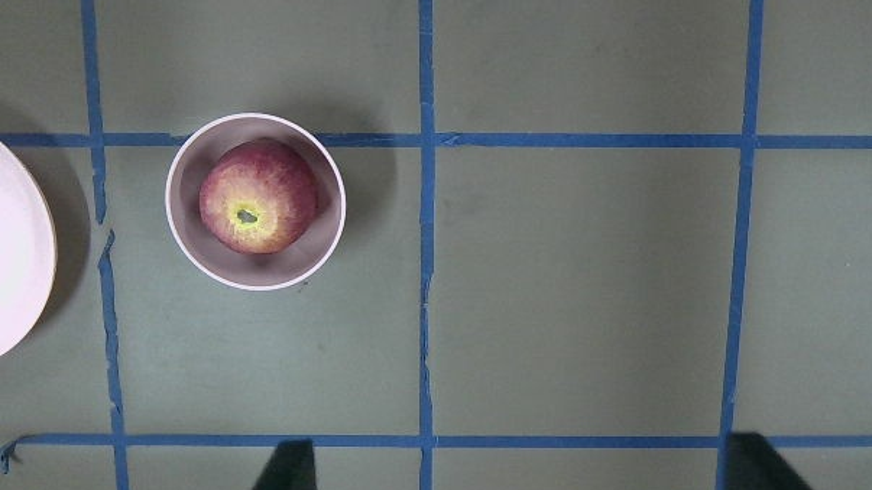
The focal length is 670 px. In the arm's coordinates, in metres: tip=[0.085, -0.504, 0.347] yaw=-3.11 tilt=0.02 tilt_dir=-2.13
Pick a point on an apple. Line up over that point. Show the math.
Apple: pixel (258, 197)
Going straight down, the gripper lands at: (481, 244)
Error right in the image: about -0.149 m
Error up in the image: about 0.044 m
Image right, in the arm's axes = (cos(yaw), sin(yaw)) = (cos(-3.11), sin(-3.11)) = (-1.000, -0.032)
Image up, in the arm's axes = (-sin(yaw), cos(yaw)) = (0.032, -1.000)
Move = error right * image right + error up * image up = -0.149 * (-1.000, -0.032) + 0.044 * (0.032, -1.000) = (0.150, -0.039) m
New position = tip + move = (0.085, -0.504) + (0.150, -0.039) = (0.235, -0.543) m
Distance to move = sqrt(0.150^2 + (-0.039)^2) = 0.155 m
Lined up before the move (within 0.02 m)? 0.155 >= 0.02, so no
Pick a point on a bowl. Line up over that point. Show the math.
Bowl: pixel (249, 272)
Going straight down, the gripper lands at: (481, 244)
Error right in the image: about -0.165 m
Error up in the image: about -0.011 m
Image right, in the arm's axes = (cos(yaw), sin(yaw)) = (cos(-3.11), sin(-3.11)) = (-1.000, -0.032)
Image up, in the arm's axes = (-sin(yaw), cos(yaw)) = (0.032, -1.000)
Move = error right * image right + error up * image up = -0.165 * (-1.000, -0.032) + (-0.011) * (0.032, -1.000) = (0.165, 0.016) m
New position = tip + move = (0.085, -0.504) + (0.165, 0.016) = (0.250, -0.488) m
Distance to move = sqrt(0.165^2 + 0.016^2) = 0.166 m
Lined up before the move (within 0.02 m)? 0.166 >= 0.02, so no
